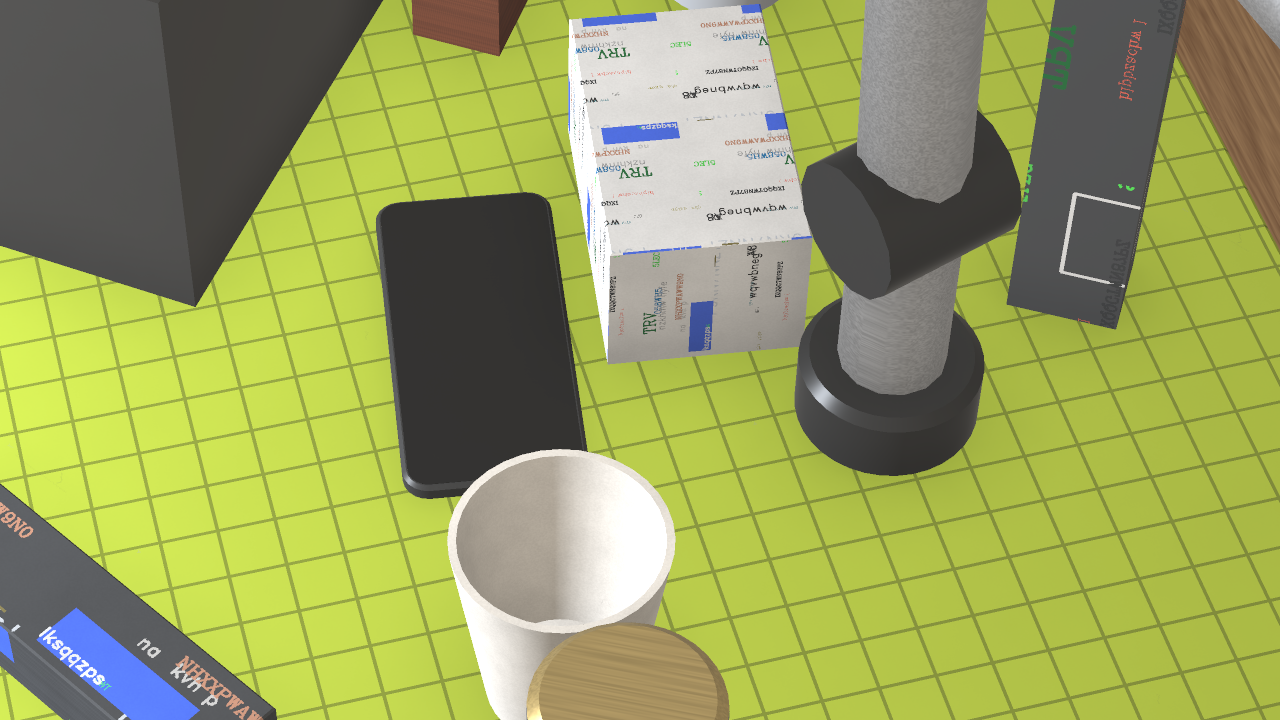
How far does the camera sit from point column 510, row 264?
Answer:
1.38 meters
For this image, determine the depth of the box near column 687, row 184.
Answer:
1.33 meters
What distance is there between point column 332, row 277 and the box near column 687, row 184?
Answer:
0.16 meters
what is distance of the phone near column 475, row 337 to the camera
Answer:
1.35 meters
